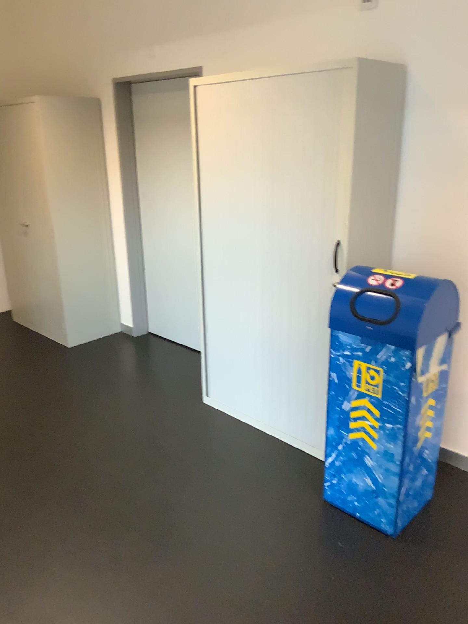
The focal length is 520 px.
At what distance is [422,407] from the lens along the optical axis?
6.61 ft

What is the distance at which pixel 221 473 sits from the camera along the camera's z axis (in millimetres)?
2604

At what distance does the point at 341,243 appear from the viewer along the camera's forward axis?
2.31m

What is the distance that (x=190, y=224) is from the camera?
12.4ft

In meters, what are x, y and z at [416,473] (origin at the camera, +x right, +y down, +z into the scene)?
(0.75, 0.69, 2.12)

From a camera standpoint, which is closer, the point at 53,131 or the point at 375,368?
the point at 375,368

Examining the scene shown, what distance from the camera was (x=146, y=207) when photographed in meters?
4.17

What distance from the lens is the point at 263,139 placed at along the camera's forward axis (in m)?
2.50

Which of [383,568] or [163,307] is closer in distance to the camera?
[383,568]

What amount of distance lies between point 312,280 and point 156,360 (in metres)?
1.82

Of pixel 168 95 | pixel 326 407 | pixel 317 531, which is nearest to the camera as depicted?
pixel 317 531

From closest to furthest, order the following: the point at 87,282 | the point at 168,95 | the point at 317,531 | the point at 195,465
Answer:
1. the point at 317,531
2. the point at 195,465
3. the point at 168,95
4. the point at 87,282

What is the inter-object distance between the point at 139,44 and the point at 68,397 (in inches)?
96.8

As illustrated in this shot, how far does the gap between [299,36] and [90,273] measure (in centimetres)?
243

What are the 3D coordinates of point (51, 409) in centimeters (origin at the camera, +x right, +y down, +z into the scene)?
(-113, 65, 322)

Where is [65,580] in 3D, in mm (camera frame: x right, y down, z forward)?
(-632, 1040, 1961)

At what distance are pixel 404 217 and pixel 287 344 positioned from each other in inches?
33.8

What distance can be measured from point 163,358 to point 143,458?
1.33 m

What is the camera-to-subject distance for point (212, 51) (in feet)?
10.3

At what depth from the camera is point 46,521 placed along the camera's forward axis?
2.27m

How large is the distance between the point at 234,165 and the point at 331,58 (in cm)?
70

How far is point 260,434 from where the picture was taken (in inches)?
116

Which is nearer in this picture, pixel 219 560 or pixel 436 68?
pixel 219 560
